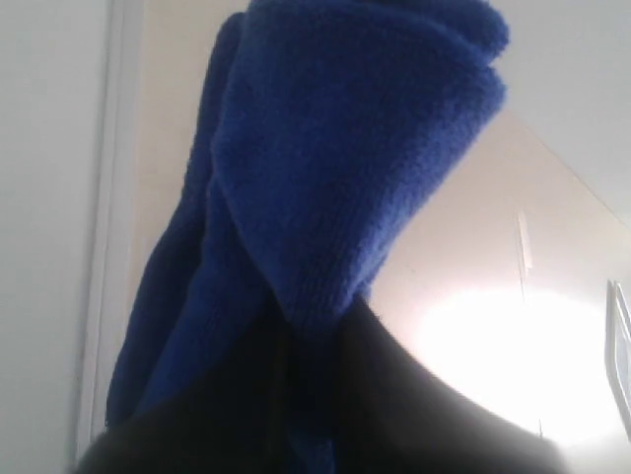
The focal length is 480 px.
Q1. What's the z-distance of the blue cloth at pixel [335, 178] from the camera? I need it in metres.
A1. About 0.097 meters.

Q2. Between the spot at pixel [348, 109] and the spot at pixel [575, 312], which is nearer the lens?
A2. The spot at pixel [348, 109].

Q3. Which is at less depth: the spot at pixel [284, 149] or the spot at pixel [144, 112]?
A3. The spot at pixel [284, 149].

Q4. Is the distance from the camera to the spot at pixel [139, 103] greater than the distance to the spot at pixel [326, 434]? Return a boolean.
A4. True

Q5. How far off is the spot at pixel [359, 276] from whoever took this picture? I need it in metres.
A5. About 0.099 meters.

